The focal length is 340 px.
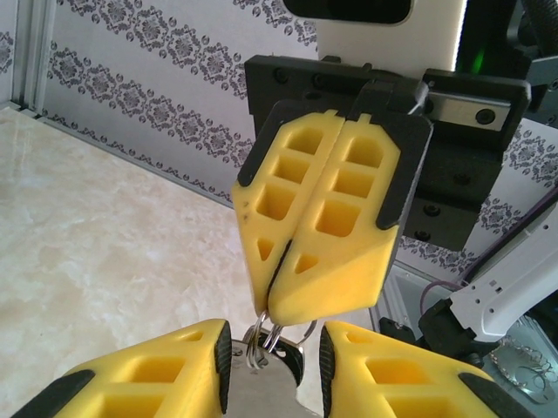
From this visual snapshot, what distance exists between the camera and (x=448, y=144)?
0.427 feet

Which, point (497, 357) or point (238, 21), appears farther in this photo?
point (497, 357)

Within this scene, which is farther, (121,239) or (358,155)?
(121,239)

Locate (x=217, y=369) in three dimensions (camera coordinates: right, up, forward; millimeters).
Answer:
(-13, -36, 79)

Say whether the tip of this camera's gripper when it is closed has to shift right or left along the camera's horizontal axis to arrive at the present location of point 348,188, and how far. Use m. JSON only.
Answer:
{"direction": "right", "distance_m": 0.022}

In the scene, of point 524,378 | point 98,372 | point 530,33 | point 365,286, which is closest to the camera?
point 98,372

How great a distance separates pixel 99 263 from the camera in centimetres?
42.9

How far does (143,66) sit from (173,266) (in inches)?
14.69

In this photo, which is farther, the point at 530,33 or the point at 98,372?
the point at 530,33

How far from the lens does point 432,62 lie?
12.3cm

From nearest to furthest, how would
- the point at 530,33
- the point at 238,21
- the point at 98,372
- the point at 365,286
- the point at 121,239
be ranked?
the point at 98,372 → the point at 365,286 → the point at 530,33 → the point at 121,239 → the point at 238,21

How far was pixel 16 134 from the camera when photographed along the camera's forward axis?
53.1cm

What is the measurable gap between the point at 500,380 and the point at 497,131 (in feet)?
2.340

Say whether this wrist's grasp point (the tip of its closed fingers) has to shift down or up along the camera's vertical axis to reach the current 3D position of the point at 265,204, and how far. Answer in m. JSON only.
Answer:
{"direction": "up", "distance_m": 0.037}

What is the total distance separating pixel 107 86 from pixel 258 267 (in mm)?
668

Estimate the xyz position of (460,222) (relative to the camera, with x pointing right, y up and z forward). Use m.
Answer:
(0.076, -0.004, 0.138)

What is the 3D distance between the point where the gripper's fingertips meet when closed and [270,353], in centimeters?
1.3

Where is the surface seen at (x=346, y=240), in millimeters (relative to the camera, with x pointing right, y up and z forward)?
(20, -8, 92)

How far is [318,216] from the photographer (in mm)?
97

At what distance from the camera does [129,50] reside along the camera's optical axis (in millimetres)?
598

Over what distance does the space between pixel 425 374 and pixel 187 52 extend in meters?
0.638

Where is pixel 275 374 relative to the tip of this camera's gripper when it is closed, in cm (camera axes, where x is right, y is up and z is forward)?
(0.0, -1.5, 0.9)

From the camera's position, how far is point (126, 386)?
6.0cm

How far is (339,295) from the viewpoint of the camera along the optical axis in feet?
0.321

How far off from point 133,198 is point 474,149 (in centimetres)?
51.7

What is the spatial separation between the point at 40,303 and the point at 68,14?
49.2 centimetres

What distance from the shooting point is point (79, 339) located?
34.9cm
